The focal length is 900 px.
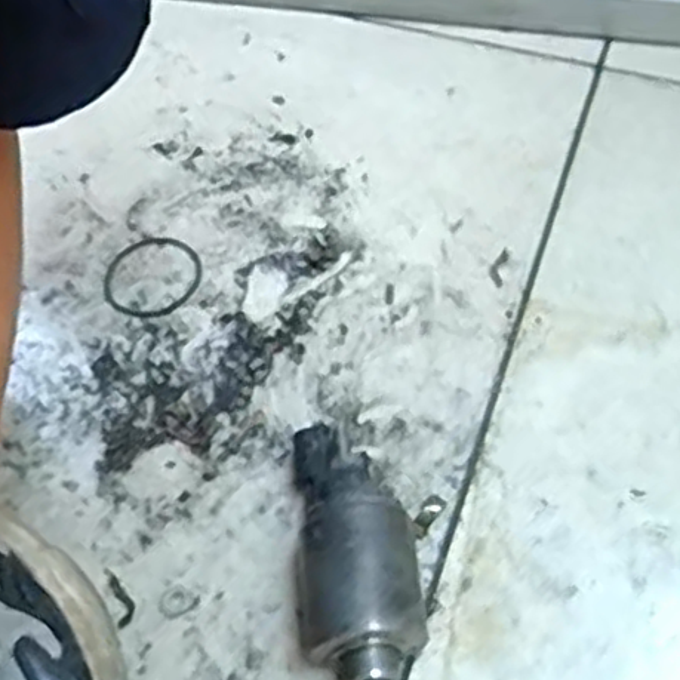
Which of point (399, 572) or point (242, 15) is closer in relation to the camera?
point (399, 572)

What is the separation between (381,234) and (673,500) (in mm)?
230

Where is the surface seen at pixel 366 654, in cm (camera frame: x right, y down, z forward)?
(1.2, 13.3, 38.3)

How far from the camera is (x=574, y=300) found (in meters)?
0.52

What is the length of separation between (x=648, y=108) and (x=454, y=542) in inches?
13.56

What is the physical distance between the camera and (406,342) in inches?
20.19

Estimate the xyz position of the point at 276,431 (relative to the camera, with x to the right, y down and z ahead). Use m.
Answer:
(-0.034, 0.049, 0.484)

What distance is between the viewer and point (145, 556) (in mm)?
453

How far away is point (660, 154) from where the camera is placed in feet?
1.92

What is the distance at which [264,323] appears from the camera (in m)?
0.52

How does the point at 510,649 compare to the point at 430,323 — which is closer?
the point at 510,649

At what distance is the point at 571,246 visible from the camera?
548 millimetres

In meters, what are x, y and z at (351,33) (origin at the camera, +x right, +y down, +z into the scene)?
(0.009, -0.225, 0.661)

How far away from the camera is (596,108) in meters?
0.61

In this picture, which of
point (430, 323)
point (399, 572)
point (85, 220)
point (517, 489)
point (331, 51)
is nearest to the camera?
point (399, 572)

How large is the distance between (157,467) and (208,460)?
2.7 cm

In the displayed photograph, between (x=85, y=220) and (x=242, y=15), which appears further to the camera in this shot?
(x=242, y=15)

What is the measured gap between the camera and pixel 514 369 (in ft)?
1.64

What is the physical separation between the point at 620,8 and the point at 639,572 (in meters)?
0.41

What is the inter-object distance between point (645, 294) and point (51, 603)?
35.3 centimetres

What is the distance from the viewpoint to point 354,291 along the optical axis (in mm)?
533

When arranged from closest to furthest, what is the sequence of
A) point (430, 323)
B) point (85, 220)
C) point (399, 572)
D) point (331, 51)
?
point (399, 572) < point (430, 323) < point (85, 220) < point (331, 51)

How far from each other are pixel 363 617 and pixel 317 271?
229 mm
